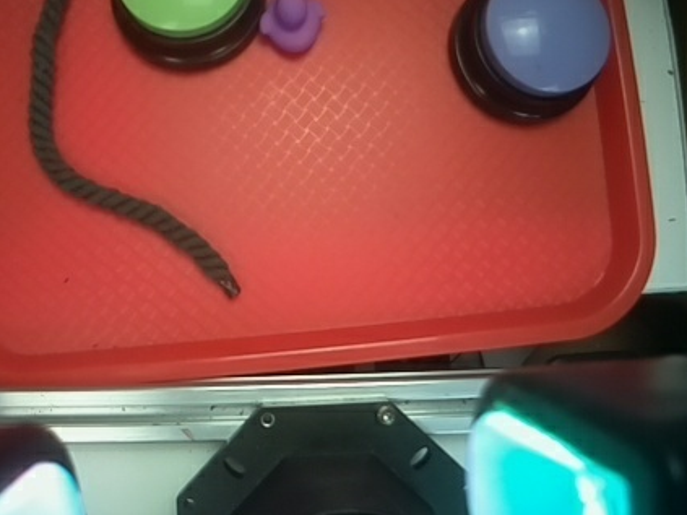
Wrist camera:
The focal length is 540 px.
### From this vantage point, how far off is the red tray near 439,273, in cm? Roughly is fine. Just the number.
31

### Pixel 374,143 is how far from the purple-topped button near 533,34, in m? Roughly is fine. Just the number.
0.10

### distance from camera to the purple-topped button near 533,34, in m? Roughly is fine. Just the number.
0.29

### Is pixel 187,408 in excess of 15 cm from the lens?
yes

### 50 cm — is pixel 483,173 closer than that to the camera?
yes

